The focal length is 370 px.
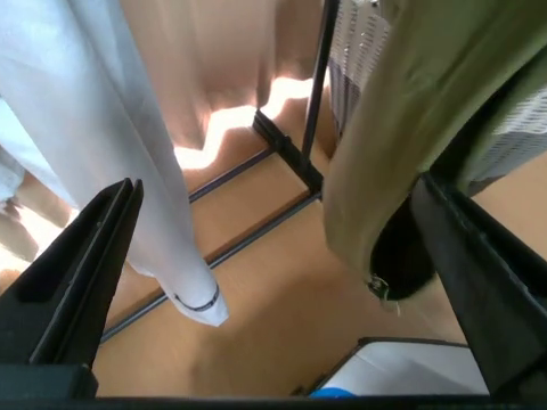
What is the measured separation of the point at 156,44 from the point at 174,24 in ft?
0.153

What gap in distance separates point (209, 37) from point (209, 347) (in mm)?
596

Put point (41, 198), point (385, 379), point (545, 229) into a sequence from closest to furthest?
1. point (385, 379)
2. point (41, 198)
3. point (545, 229)

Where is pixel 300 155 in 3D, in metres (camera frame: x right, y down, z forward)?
(0.064, -0.125, 0.937)

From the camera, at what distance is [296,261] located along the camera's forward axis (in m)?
0.824

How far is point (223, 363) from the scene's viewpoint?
0.714 meters

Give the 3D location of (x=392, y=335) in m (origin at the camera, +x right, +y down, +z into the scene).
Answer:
(0.237, 0.262, 0.759)

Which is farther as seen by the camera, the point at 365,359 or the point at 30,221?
the point at 30,221

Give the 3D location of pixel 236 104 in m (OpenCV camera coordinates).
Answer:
(-0.089, -0.238, 0.870)

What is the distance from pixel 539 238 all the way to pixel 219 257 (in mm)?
717

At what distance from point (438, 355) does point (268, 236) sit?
0.433 metres

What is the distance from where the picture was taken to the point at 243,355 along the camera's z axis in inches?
28.54

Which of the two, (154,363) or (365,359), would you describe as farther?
(154,363)

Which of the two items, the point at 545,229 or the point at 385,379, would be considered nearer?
the point at 385,379

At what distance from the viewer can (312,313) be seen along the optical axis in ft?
2.527

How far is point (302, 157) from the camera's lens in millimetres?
922

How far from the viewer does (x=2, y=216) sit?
2.194ft

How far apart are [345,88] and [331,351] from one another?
20.62 inches

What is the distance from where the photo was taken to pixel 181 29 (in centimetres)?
63.0

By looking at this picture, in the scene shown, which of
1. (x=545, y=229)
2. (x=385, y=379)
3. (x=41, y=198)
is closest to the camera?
(x=385, y=379)

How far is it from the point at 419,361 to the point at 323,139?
595mm

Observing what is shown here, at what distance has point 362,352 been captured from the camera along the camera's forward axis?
49.8 centimetres

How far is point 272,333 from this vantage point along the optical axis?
0.747m
